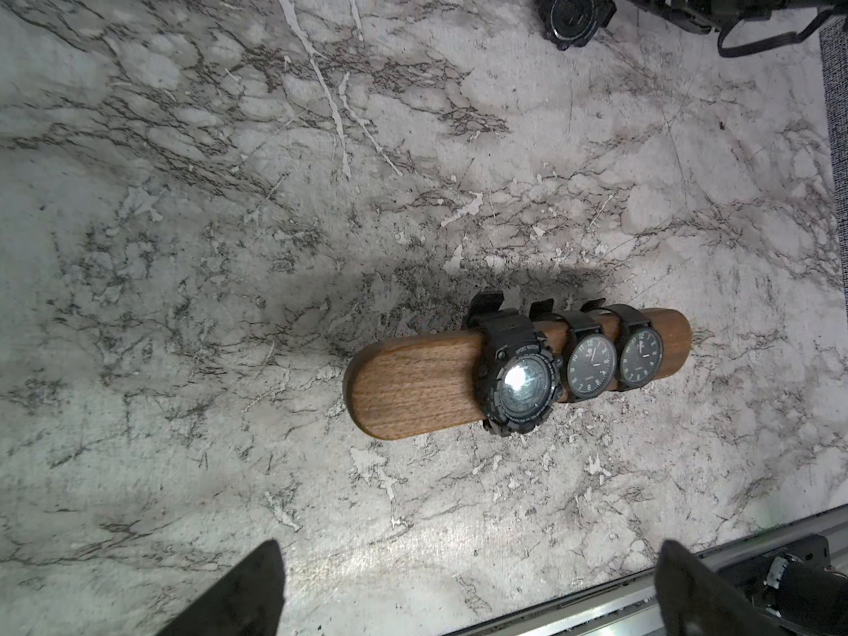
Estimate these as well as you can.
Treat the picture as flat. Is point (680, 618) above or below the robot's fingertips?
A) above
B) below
B
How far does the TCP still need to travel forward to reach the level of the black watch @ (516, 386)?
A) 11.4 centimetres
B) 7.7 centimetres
A
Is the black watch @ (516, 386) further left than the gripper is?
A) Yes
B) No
B
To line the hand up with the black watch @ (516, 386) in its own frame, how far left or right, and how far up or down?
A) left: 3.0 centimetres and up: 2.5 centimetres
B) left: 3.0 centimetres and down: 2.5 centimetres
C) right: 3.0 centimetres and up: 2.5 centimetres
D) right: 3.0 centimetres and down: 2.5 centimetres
D
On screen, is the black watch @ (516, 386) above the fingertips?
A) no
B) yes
B
